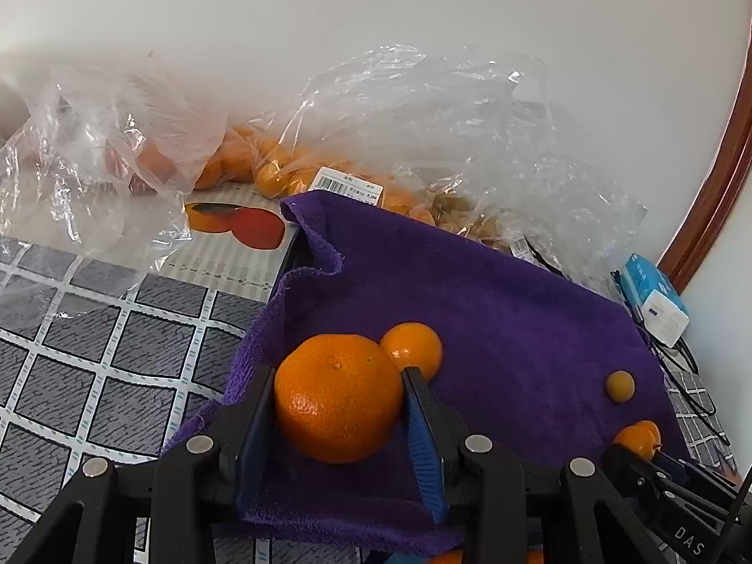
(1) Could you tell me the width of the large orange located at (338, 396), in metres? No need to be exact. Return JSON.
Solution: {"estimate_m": 0.04}
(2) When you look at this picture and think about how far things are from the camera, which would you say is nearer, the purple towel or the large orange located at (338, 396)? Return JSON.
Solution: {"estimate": "large orange"}
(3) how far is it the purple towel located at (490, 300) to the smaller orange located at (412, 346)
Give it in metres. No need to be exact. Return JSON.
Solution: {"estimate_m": 0.13}
